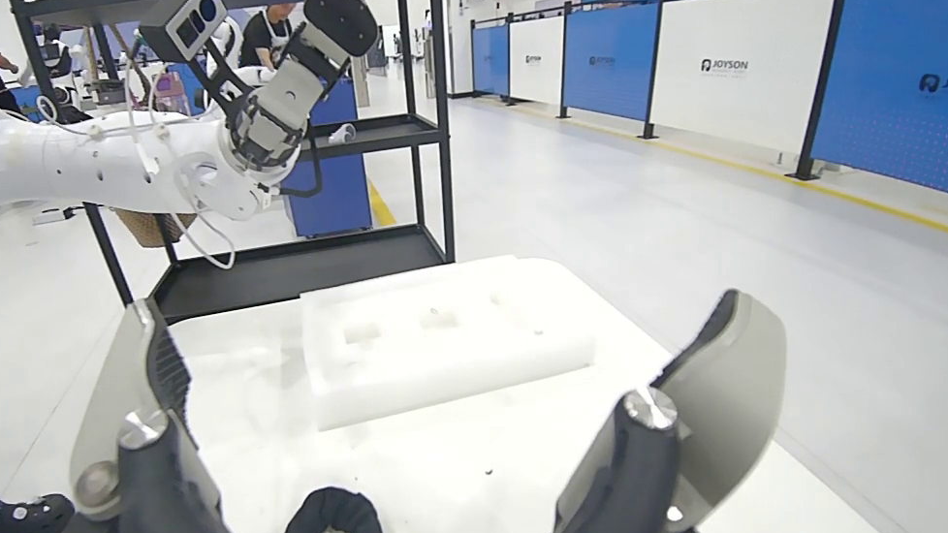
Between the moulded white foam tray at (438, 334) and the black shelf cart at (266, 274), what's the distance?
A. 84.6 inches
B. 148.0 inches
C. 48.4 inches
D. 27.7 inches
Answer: D.
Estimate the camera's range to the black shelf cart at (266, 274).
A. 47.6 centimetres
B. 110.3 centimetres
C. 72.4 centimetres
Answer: B.
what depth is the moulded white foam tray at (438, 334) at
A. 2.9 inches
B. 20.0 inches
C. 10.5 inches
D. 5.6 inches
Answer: B.
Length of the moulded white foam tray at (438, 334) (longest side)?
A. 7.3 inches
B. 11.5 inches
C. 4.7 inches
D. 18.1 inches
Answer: B.
